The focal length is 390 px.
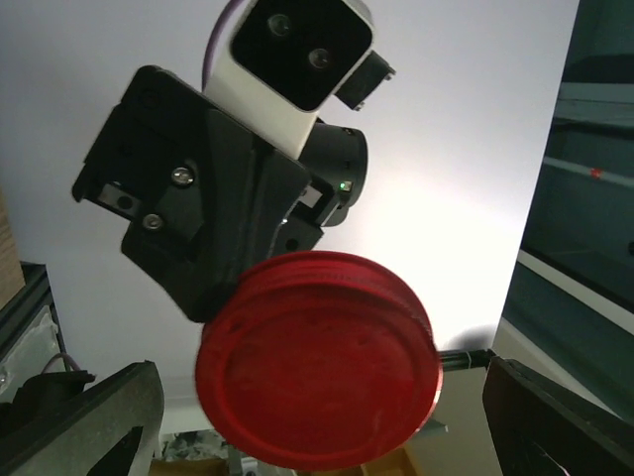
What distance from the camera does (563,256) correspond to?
201.0 cm

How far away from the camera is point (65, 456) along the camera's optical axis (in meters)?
0.061

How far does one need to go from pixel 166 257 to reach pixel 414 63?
0.641 m

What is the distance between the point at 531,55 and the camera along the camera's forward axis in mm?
696

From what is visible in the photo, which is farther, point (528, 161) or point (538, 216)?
point (538, 216)

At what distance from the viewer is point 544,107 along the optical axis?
2.448ft

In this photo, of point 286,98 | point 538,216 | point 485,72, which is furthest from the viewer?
point 538,216

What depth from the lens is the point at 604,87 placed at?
1.745 meters

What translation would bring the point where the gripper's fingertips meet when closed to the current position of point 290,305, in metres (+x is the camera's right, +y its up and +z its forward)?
(-0.008, 0.020, -0.006)

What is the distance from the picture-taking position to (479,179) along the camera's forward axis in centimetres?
77.3

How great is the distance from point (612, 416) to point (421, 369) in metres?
0.041

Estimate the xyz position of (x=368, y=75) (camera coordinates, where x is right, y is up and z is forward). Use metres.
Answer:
(0.020, 0.069, 0.161)

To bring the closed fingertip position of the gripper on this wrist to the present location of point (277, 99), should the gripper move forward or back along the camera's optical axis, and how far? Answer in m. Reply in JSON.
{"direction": "forward", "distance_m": 0.061}

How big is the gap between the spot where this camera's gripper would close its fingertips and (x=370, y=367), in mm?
12

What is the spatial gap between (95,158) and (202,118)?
0.174 ft

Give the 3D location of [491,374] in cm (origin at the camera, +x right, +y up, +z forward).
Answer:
(4.0, -3.1, 9.1)

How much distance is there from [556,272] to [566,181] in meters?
0.927

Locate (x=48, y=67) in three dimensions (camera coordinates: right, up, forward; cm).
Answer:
(-38.0, 24.1, 53.4)

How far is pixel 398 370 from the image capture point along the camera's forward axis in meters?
0.097

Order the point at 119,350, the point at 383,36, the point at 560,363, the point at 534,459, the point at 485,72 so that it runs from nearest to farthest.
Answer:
the point at 534,459, the point at 383,36, the point at 485,72, the point at 119,350, the point at 560,363

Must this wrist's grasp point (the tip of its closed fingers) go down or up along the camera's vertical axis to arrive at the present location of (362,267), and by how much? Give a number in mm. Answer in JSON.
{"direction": "up", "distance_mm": 28}

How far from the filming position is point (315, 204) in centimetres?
19.3

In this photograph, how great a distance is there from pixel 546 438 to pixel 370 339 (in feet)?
0.128

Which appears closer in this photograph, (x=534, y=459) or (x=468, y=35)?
(x=534, y=459)

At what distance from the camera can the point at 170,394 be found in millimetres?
783

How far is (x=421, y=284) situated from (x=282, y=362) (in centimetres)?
78.2

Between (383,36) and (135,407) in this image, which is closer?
(135,407)
